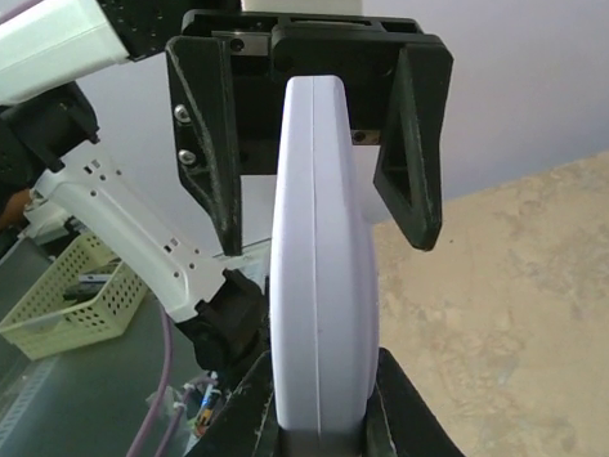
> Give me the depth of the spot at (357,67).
Roughly 20 cm.
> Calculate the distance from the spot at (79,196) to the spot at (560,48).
Roughly 61 cm.
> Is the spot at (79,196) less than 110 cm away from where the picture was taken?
Yes.
